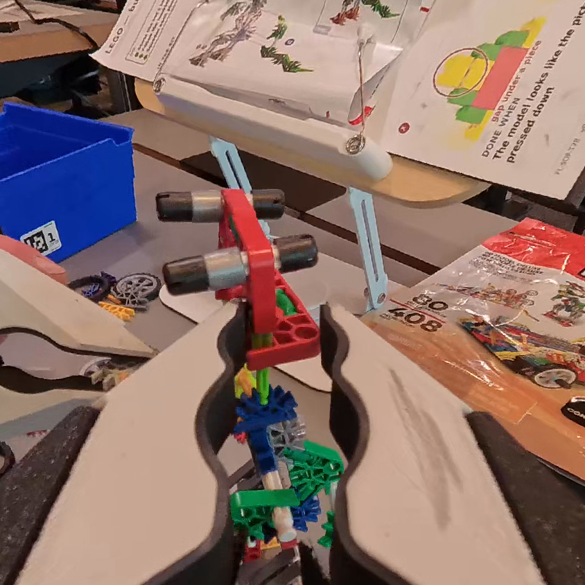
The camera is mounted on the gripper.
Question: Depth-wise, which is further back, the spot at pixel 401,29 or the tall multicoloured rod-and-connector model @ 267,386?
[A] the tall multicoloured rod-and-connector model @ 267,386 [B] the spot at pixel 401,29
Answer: [B]

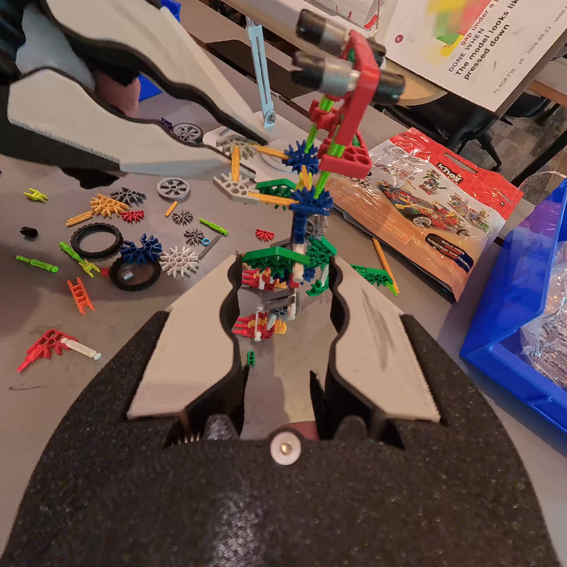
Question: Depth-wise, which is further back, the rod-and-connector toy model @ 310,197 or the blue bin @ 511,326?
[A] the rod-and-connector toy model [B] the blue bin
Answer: [B]

